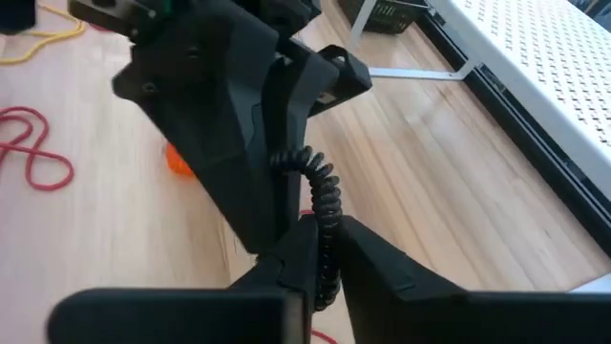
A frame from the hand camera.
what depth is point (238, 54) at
9.7cm
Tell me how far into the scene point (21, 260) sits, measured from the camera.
17.3cm
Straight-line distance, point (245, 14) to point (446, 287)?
9.0cm
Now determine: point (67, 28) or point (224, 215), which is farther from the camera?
point (67, 28)
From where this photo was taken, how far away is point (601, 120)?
17.8cm
